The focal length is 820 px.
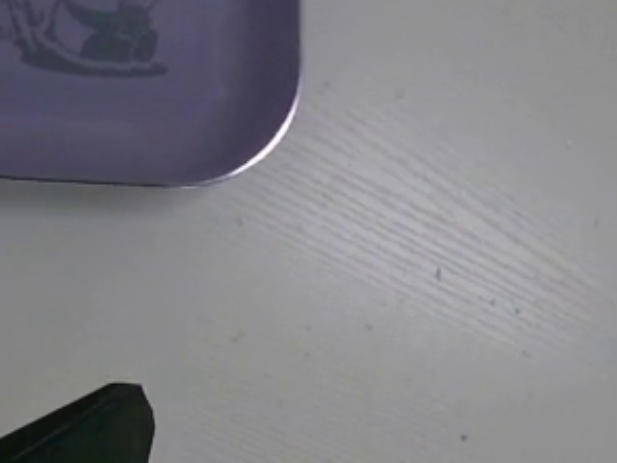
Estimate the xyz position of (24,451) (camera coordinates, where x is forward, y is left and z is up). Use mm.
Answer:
(112, 38, -29)

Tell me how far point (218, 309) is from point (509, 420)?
0.452 feet

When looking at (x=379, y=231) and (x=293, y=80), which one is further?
(x=379, y=231)

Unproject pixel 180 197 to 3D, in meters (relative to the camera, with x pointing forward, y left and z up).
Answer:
(0.318, 0.047, 0.012)

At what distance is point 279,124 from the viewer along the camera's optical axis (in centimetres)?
30.2

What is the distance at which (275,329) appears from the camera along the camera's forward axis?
0.323m

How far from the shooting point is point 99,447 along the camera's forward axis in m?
0.130

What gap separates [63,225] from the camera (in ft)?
0.999

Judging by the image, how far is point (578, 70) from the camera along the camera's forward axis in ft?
1.250

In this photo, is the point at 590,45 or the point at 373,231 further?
the point at 590,45

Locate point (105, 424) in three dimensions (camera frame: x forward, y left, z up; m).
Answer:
(0.134, 0.032, -0.031)

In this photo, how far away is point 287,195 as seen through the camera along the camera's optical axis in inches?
13.02

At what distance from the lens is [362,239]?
13.32 inches

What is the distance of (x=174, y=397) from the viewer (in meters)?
0.309

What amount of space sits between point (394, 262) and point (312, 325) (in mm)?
44

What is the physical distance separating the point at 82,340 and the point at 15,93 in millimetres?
89

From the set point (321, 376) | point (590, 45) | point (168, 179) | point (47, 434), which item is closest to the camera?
point (47, 434)

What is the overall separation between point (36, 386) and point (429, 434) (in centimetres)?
15.4

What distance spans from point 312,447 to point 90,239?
0.376 ft

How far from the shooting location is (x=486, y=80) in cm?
36.4

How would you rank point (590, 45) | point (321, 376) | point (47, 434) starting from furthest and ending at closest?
point (590, 45)
point (321, 376)
point (47, 434)

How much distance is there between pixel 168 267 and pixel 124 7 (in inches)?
3.76

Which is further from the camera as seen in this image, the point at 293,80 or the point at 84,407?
the point at 293,80
